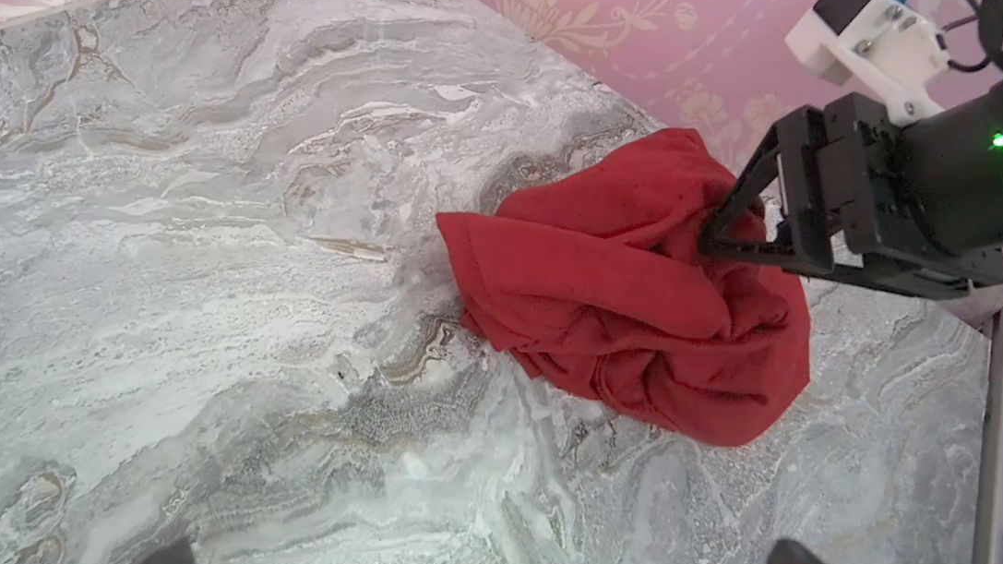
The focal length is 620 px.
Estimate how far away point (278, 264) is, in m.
0.383
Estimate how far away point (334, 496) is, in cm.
30.5
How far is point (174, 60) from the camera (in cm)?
47.7
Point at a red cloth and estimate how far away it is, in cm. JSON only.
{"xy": [666, 332], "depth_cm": 32.9}
